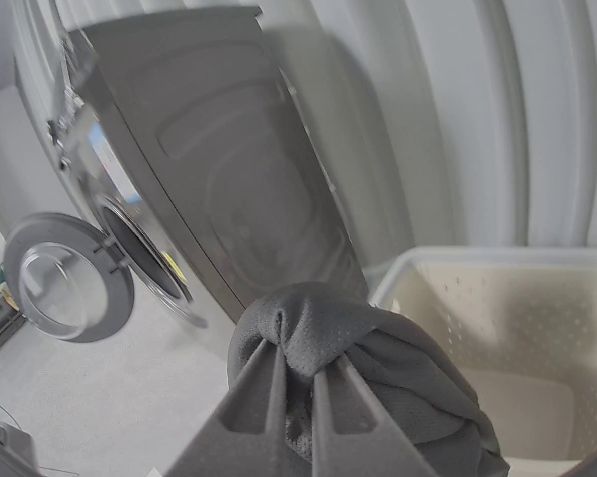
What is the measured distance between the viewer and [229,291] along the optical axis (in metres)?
0.41

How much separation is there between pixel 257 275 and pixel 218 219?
0.12 meters

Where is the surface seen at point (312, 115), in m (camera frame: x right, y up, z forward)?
(0.038, 0.314, 0.622)

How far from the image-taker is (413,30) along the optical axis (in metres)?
0.45

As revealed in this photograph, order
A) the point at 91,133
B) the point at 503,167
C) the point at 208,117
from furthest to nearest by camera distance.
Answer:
1. the point at 503,167
2. the point at 208,117
3. the point at 91,133

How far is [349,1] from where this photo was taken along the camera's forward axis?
1.292 feet

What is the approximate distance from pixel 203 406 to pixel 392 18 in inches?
44.51

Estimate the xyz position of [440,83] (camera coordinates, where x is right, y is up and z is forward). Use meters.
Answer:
(0.333, 0.346, 0.491)

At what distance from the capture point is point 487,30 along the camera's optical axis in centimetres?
32.5

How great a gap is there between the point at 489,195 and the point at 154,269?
91.5 centimetres

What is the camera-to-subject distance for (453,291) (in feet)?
1.30

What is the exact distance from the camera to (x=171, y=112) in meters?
0.32

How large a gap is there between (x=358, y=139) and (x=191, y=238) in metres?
0.53

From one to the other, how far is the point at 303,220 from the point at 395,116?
0.32m

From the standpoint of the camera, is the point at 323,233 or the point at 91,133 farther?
the point at 323,233

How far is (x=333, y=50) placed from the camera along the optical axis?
0.55 metres

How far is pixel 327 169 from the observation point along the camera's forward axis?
2.292 ft

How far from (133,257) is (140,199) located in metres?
0.46

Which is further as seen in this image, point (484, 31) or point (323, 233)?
point (323, 233)

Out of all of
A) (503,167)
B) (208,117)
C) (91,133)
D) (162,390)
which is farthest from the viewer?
(162,390)

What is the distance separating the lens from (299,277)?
1.775ft

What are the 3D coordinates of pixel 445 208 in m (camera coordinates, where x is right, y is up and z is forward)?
(0.413, 0.073, 0.675)

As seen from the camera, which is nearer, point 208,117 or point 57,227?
point 208,117
